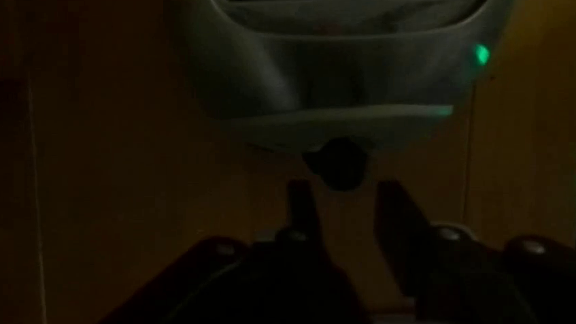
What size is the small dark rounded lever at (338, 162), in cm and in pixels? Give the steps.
Physical span: about 2.0 cm
Endpoints: (322, 179), (357, 143)
Apparent span = sqrt((357 - 322)^2 + (179 - 143)^2) = 50 px
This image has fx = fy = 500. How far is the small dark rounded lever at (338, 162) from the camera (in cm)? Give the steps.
Distance = focal length * physical span / apparent span = 500 * 2.0 / 50 = 20.0 cm
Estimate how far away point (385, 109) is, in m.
0.175
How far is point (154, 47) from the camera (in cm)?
33.0
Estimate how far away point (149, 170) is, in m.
0.343
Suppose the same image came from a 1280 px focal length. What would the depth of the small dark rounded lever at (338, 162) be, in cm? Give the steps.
Distance = focal length * physical span / apparent span = 1280 * 2.0 / 50 = 51.2 cm
